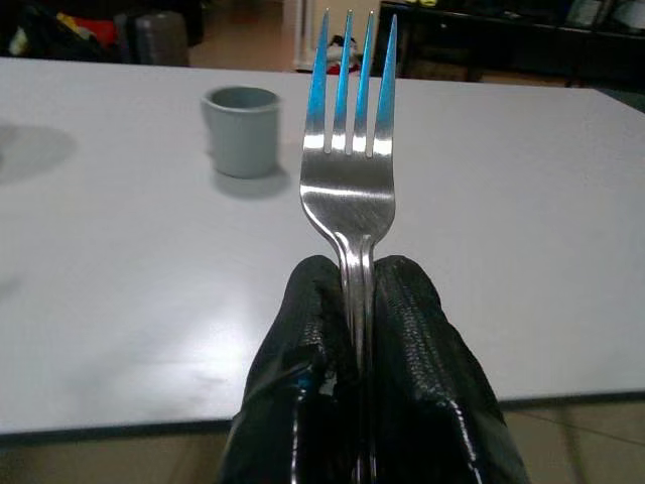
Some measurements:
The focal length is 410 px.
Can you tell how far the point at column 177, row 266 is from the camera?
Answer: Approx. 331 mm
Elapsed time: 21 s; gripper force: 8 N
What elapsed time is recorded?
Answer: 21 s
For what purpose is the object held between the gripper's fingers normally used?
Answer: Eating food
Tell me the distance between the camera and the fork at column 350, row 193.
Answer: Approx. 114 mm
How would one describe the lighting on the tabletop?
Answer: The lighting is uneven, with a bright glare reflecting from the glossy tabletop near the gripper.
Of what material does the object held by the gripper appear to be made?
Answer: Shiny metal, likely stainless steel
